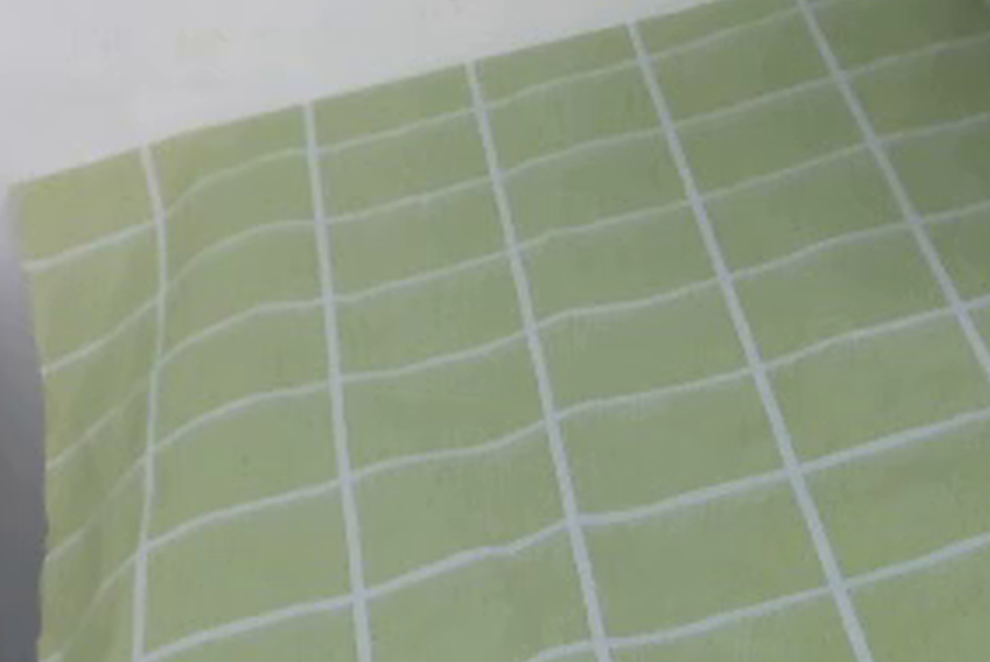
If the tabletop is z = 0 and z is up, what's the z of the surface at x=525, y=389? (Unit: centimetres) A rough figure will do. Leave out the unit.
0
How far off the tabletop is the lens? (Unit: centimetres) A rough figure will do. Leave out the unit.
27
